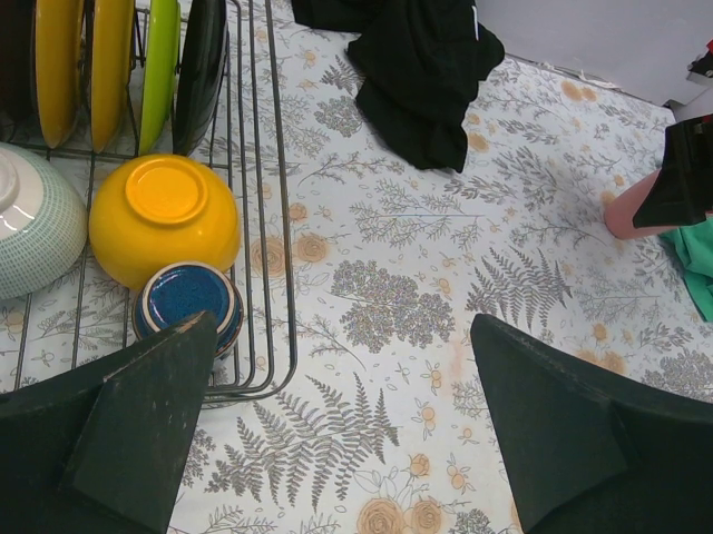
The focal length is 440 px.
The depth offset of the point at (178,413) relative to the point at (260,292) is -255 mm.
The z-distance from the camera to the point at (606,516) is 75 mm.
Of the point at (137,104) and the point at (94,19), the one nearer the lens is the point at (94,19).
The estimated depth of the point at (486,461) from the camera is 391 mm.
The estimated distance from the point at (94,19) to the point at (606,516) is 334 mm.
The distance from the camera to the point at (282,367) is 357 mm.
